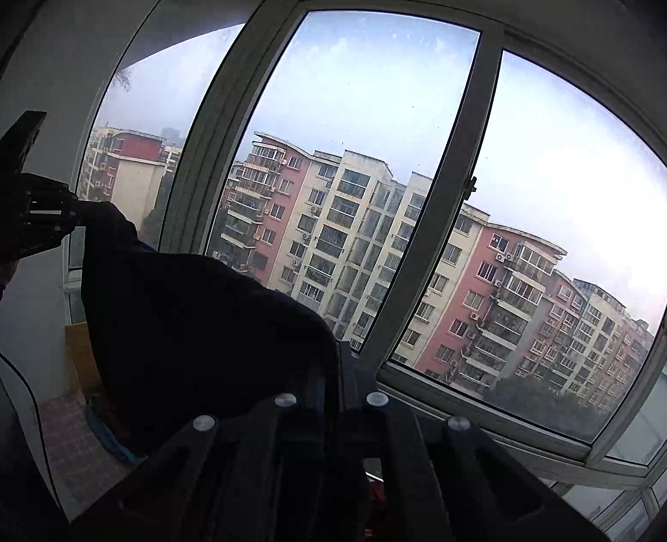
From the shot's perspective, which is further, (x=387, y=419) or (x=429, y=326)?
(x=429, y=326)

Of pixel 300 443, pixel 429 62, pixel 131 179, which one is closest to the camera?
pixel 300 443

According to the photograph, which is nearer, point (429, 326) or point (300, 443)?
point (300, 443)

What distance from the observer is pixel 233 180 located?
715 mm

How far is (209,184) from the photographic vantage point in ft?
2.302

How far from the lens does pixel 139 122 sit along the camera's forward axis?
609 millimetres

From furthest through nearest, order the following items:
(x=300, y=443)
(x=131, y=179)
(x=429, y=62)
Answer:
(x=131, y=179) > (x=429, y=62) > (x=300, y=443)

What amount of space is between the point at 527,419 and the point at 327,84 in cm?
107.9

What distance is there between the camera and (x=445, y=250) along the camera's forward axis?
0.562m

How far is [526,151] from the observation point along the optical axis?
0.445 m

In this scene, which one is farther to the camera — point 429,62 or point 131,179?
point 131,179

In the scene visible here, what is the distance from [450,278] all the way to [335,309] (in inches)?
11.51

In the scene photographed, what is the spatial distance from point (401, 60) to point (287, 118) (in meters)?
0.343

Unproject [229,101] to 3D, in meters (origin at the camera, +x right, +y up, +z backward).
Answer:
(-0.306, 0.506, -0.632)

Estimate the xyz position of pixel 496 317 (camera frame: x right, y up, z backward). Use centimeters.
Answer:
(38.8, -10.9, -54.2)

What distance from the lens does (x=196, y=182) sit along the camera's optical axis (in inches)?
27.50

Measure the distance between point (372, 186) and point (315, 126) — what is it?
0.222 m

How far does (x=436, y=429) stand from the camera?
0.066m

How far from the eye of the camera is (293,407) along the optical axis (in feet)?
0.244

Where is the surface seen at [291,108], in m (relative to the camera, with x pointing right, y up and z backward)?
(-0.114, 0.442, -0.623)

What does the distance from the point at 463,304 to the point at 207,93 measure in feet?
2.981

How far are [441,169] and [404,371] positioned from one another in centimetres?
48.8

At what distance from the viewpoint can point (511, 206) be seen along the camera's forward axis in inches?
19.10
